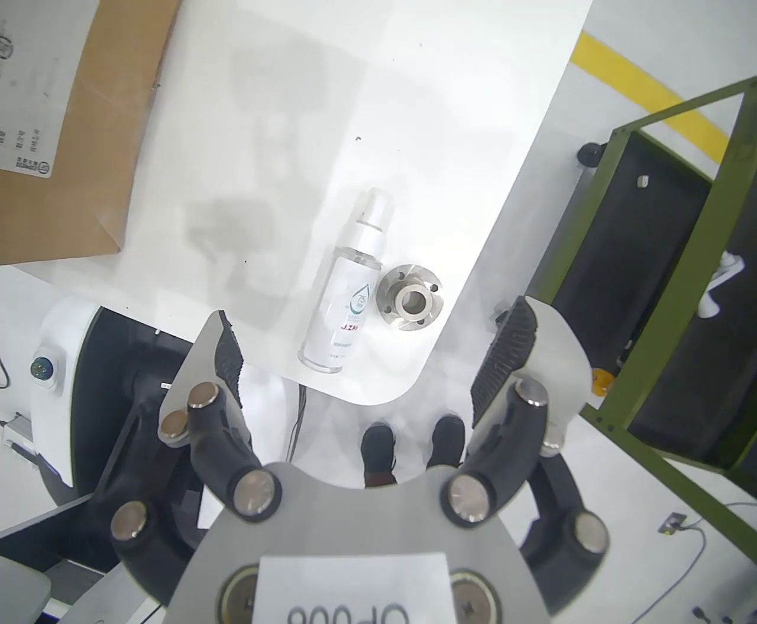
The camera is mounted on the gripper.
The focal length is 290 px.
Q: What's the white spray bottle's width (centimeters)?
A: 4.1 centimeters
Q: Measure the straight-line distance from the white spray bottle at (349, 286) to the small metal flange at (411, 296). Report lengths in centimeters.
A: 5.2 centimeters
